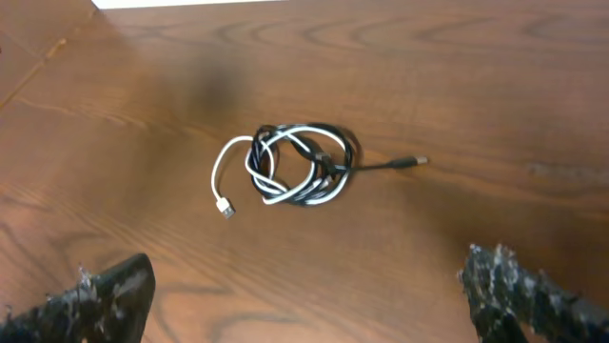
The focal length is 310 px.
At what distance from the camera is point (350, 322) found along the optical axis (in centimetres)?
29.5

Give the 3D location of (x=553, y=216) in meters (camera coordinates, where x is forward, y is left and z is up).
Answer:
(0.290, -0.238, -0.044)

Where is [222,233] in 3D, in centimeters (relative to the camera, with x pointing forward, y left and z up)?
(38.7, 10.0, -8.0)

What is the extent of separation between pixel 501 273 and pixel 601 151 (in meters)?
0.34

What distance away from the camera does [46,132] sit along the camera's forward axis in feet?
2.07

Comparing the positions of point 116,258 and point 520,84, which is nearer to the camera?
point 520,84

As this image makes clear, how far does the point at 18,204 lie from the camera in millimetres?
537

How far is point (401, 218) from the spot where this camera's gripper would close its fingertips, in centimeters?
26.1

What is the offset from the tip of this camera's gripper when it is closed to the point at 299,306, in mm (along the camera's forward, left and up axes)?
(222, 2, -105)

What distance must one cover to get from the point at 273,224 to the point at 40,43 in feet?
2.82

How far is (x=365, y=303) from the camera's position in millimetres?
300

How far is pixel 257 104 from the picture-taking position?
486 mm

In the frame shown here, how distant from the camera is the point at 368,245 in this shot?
12.87 inches

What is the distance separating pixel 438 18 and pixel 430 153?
24.2 centimetres

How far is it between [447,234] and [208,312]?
269 mm

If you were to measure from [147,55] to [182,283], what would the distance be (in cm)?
52.4

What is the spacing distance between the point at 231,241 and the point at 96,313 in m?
0.32

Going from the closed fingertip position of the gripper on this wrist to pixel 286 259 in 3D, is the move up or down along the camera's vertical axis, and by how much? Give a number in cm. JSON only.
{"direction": "down", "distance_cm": 6.5}

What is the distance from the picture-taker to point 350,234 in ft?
1.11

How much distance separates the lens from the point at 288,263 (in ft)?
1.12

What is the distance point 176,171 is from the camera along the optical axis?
0.47 metres

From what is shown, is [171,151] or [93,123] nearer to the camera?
[171,151]

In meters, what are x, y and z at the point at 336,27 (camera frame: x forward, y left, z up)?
(0.524, -0.059, 0.243)

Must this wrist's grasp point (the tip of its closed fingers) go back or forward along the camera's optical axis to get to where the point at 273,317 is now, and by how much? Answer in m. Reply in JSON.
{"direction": "forward", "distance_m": 0.224}

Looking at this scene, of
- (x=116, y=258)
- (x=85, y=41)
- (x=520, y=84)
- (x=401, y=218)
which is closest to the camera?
(x=401, y=218)

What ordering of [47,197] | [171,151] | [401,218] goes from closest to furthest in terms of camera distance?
[401,218] → [171,151] → [47,197]
